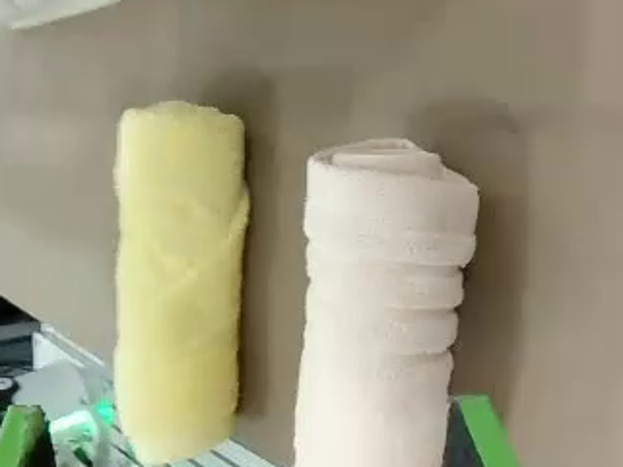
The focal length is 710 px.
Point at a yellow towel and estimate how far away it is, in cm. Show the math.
Position in the image: (179, 186)
Opposite edges: (181, 103), (181, 458)
Size in the image = 458 − 103 = 355 px
Actual size ≈ 22.0 cm
Depth = focal length × actual size / size in the image = 710 × 22.0 / 355 = 44.0 cm
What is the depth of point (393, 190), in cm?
28.2
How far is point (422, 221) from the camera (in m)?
0.285
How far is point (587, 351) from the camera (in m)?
0.288
